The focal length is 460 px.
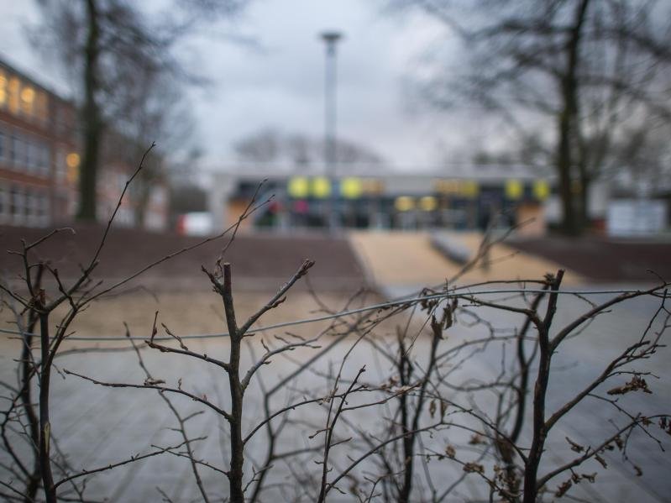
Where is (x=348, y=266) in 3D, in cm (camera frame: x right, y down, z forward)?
(43, 49, 1465)

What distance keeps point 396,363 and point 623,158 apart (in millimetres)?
24023

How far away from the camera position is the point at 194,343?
654cm

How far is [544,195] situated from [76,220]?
97.7ft

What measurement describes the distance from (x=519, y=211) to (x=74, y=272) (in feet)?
97.6

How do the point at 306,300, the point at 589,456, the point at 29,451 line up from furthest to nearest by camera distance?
the point at 306,300 > the point at 29,451 > the point at 589,456

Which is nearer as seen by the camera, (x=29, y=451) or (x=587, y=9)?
(x=29, y=451)

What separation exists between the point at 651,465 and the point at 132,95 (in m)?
16.6

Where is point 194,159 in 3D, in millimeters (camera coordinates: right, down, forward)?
(-9356, -6122, 30343)

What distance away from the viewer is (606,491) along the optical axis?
2.46m

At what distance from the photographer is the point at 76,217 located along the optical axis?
16494mm

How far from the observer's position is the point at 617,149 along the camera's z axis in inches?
892

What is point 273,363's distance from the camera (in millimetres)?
5945

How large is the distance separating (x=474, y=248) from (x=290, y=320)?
11.9 m

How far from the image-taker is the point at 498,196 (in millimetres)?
33337

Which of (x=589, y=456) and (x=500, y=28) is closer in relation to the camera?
(x=589, y=456)

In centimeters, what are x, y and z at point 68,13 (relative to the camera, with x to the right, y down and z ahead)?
(-787, -702, 1348)

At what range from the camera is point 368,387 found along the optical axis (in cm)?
147

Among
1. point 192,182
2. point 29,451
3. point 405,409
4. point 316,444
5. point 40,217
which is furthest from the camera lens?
point 192,182

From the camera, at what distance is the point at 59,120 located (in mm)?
14426

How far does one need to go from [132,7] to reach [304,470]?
564 inches

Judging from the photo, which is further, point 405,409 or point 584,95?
point 584,95

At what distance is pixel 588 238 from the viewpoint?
1924 centimetres
